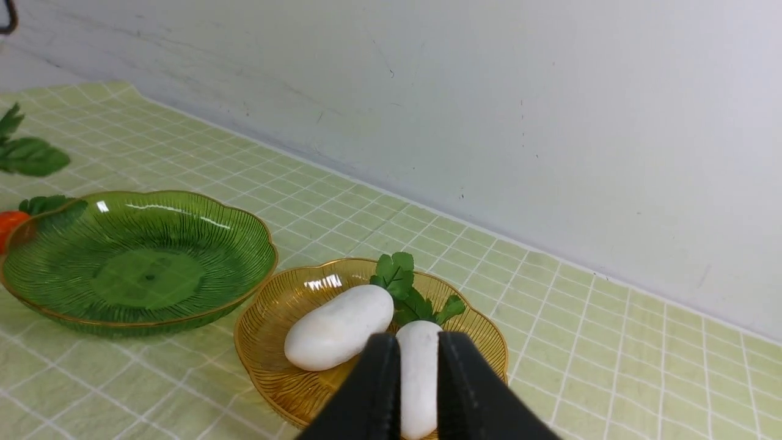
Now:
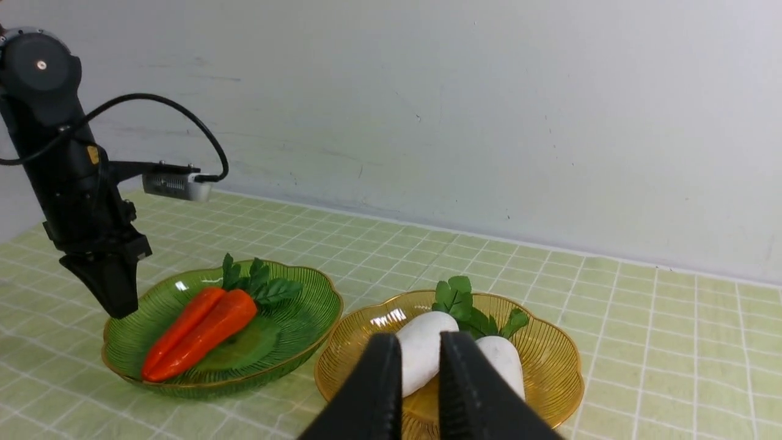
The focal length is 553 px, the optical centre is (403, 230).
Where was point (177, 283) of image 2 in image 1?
[99, 203]
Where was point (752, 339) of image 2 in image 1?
[671, 363]
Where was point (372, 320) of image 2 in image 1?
[307, 282]
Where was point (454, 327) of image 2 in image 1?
[390, 305]
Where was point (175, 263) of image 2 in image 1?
[100, 177]
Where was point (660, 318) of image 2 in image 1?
[589, 327]
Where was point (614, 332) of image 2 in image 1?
[544, 334]
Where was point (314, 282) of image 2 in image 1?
[250, 228]
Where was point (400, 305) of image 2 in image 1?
[338, 271]
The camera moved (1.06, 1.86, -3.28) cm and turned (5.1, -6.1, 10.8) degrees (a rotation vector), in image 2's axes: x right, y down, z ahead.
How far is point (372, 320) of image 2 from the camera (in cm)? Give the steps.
Match in image 1: (307, 282)
Lens distortion: small
Without the rotation = (307, 282) rotated by (-5.1, 6.1, -10.8) degrees = (382, 343)
Parallax in y = 343 − 320 = 23 px
Pixels from centre = 343 − 230 = 113 px
Depth = (focal length × move down − pixels from centre × move ahead) / parallax = (553 × 1.86 − 113 × (-3.28)) / 23 = (1028.58 − (-370.64)) / 23 = 1399.22 / 23 = 60.8 cm
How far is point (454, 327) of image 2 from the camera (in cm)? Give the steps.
Match in image 1: (390, 305)
Lens distortion: small
Without the rotation = (390, 305) rotated by (-5.1, 6.1, -10.8) degrees = (468, 352)
Parallax in y = 352 − 327 = 25 px
Pixels from centre = 352 − 230 = 122 px
Depth = (focal length × move down − pixels from centre × move ahead) / parallax = (553 × 1.86 − 122 × (-3.28)) / 25 = (1028.58 − (-400.16)) / 25 = 1428.74 / 25 = 57.1 cm
